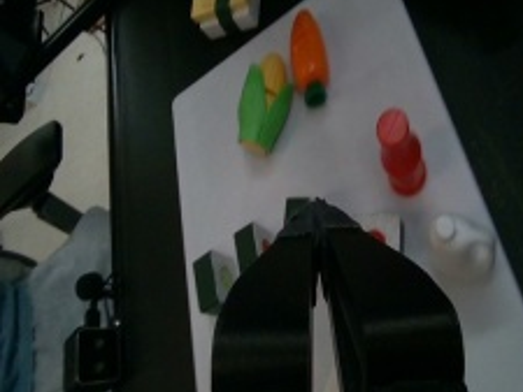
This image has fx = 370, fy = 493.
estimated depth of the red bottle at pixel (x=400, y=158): 28.3 cm.
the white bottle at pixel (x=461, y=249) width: 4.4 cm.
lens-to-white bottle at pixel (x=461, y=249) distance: 27.3 cm.
